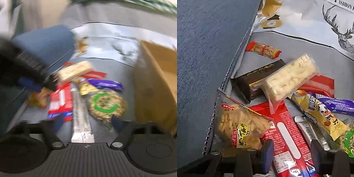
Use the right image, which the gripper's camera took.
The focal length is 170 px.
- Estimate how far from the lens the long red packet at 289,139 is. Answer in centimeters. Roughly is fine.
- about 22 centimeters
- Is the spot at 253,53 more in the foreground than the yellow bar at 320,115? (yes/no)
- no
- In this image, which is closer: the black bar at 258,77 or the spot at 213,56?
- the spot at 213,56
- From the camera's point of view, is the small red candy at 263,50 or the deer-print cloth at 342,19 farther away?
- the deer-print cloth
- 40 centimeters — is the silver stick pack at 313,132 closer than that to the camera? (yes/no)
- yes
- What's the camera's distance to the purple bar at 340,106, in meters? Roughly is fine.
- about 0.27 meters
